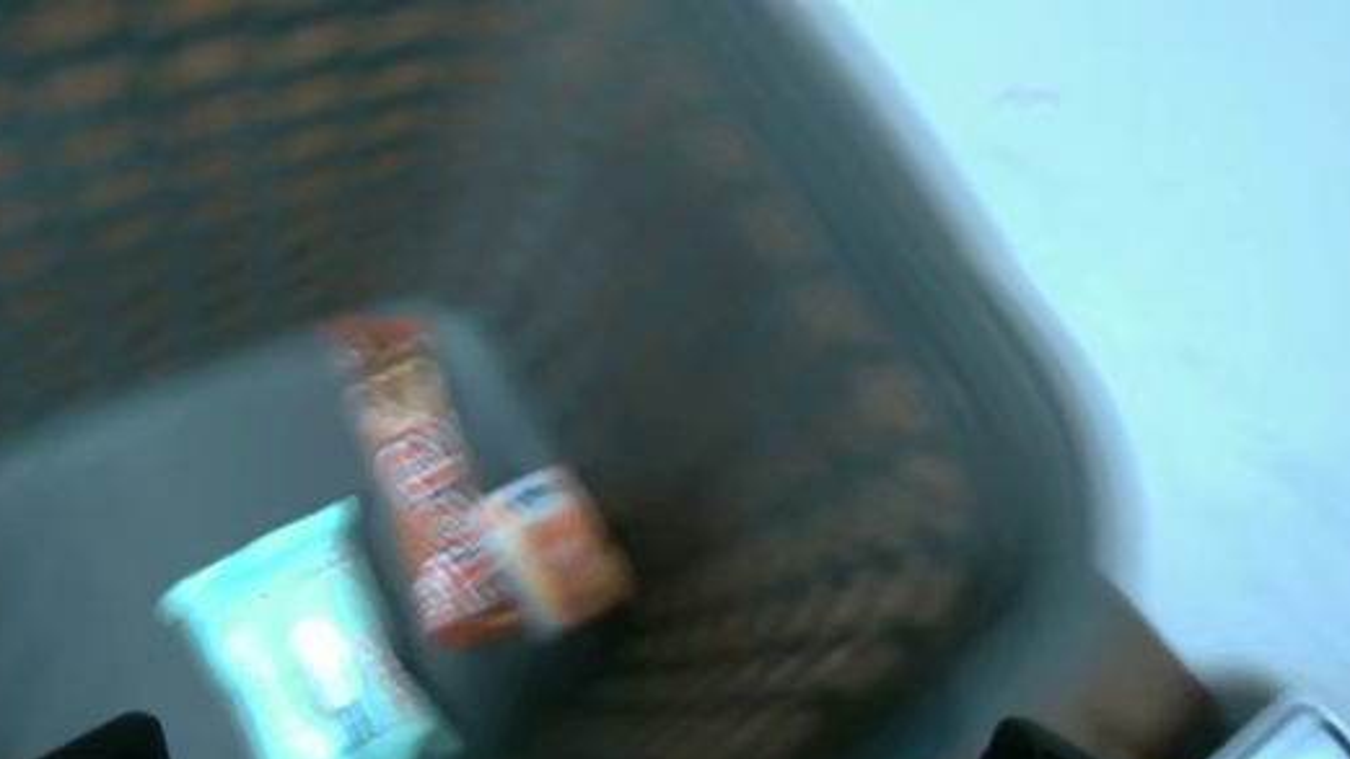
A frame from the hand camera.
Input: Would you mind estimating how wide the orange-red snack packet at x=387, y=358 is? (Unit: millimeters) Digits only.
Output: 44
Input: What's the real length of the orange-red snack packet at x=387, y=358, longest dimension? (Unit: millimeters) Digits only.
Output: 174
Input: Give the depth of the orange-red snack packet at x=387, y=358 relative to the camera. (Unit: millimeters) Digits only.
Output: 433
